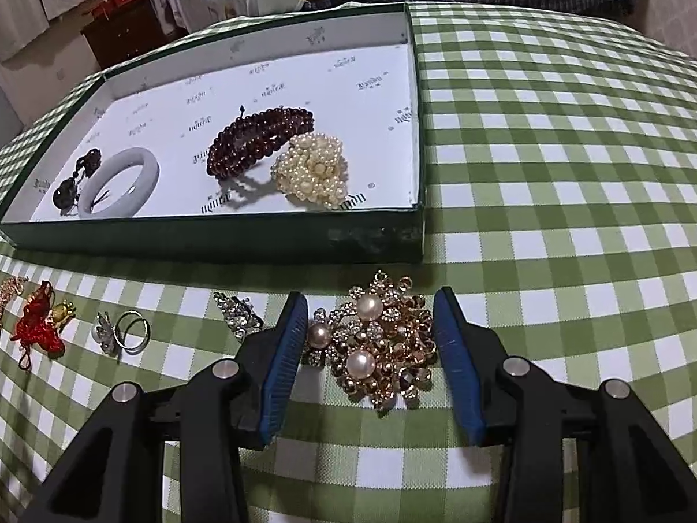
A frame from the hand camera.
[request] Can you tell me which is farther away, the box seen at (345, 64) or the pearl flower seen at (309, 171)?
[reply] box
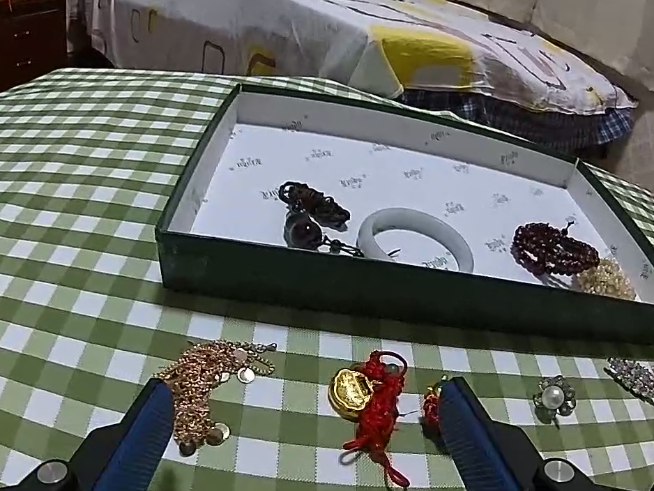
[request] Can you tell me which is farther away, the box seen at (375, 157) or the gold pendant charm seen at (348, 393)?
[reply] box
